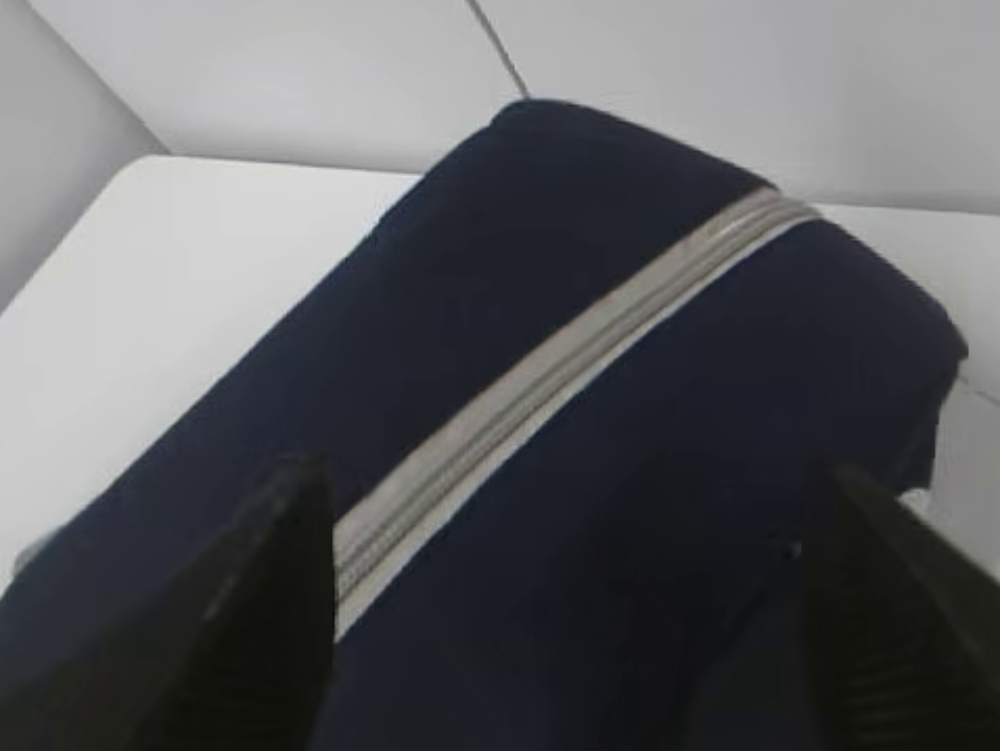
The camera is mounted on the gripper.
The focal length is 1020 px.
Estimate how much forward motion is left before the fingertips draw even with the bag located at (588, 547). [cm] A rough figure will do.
Approximately 4 centimetres.
